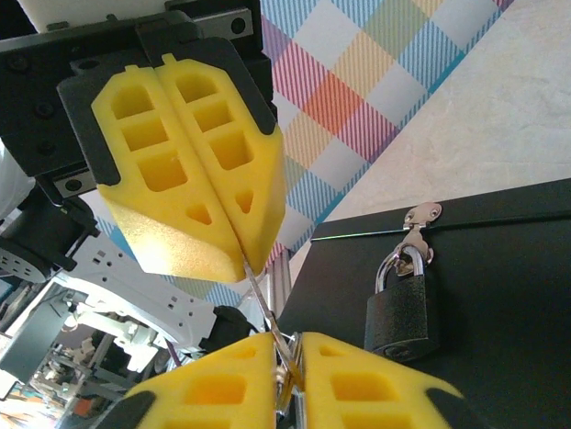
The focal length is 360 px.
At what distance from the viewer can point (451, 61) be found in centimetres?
67.3

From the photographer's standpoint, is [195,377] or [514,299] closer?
[195,377]

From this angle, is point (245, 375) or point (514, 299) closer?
point (245, 375)

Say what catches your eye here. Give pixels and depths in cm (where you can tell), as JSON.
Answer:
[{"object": "black box", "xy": [508, 296], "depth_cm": 11.9}, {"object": "key", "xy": [260, 301]}, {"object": "padlock", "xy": [404, 314], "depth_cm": 13.8}]

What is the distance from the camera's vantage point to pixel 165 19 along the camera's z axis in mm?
116

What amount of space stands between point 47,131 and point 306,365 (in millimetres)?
114

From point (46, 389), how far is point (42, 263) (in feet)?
10.60

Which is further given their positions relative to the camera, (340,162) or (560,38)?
(340,162)

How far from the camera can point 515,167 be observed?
0.39 meters

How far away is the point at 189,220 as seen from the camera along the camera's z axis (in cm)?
8.7

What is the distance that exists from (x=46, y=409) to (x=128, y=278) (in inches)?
129.00

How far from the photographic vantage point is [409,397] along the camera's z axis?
0.06 meters

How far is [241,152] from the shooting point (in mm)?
103

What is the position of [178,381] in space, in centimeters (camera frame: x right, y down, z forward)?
(-2.0, 3.1, 6.7)

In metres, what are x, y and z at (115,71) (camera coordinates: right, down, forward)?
(-0.049, -0.041, 0.102)

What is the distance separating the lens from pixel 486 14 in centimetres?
64.2

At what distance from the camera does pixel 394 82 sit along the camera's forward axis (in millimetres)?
684

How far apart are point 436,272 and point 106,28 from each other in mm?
151
